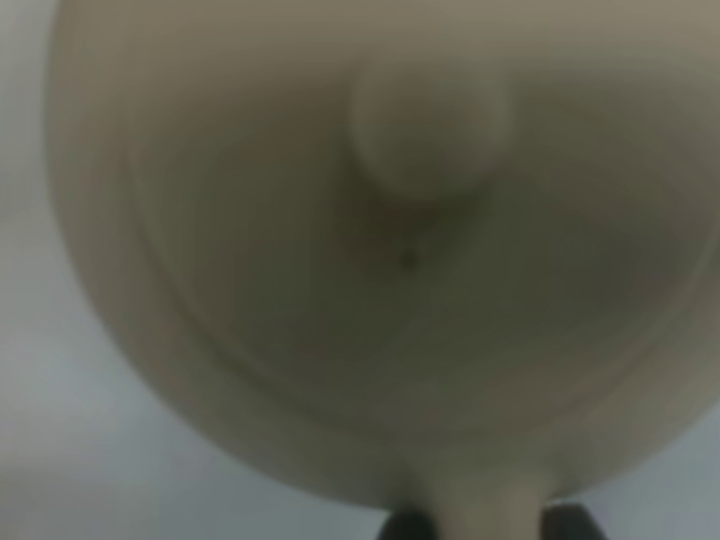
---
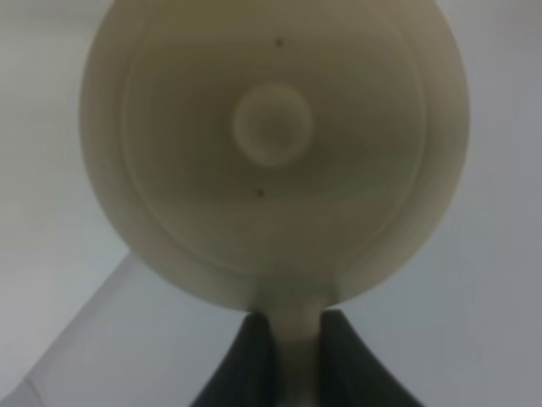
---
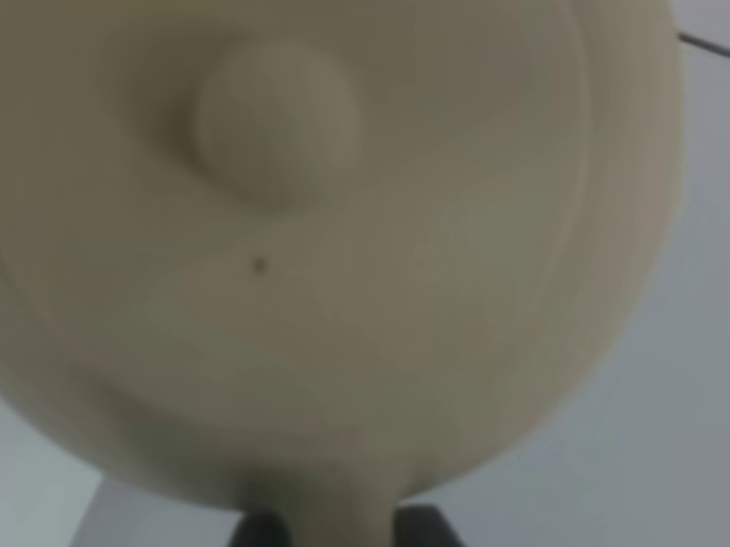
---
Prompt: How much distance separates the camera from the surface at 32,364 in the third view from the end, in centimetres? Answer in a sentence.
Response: The surface at 32,364 in the third view from the end is at a depth of 19.1 cm.

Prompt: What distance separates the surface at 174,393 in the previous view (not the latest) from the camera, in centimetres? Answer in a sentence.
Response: The camera is separated from the surface at 174,393 in the previous view (not the latest) by 42.4 cm.

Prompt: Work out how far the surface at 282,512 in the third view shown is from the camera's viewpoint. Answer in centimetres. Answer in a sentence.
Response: The distance between the lens and the surface at 282,512 in the third view shown is 11.3 cm.

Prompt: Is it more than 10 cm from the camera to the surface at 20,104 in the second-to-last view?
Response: yes

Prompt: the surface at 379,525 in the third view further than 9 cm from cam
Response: yes

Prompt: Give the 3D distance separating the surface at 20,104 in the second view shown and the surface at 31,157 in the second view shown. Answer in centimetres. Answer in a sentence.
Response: Measured point to point, the surface at 20,104 in the second view shown and the surface at 31,157 in the second view shown are 3.8 cm apart.

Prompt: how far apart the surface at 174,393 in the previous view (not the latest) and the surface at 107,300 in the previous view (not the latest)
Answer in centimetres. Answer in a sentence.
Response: A string stretched from the surface at 174,393 in the previous view (not the latest) to the surface at 107,300 in the previous view (not the latest) would measure 10.2 cm.

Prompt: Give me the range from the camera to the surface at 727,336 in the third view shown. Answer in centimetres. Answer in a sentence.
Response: The surface at 727,336 in the third view shown has a depth from the camera of 28.4 cm.

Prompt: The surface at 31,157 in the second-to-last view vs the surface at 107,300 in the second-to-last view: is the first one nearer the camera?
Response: yes

